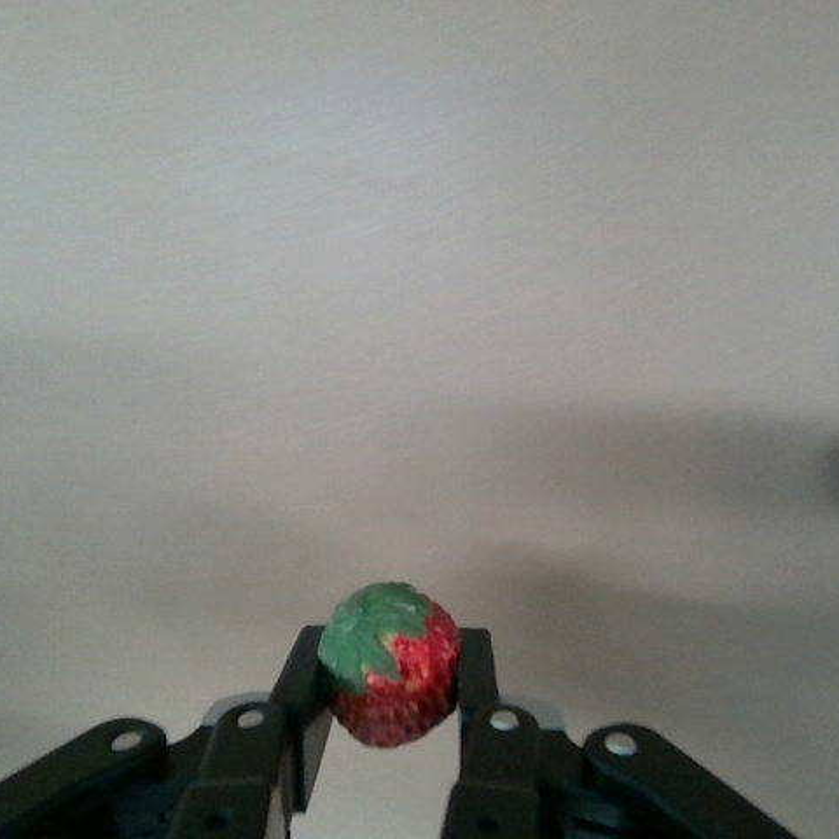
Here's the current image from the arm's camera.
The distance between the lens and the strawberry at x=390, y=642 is 14 centimeters.
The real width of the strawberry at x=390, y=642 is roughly 3 centimeters.
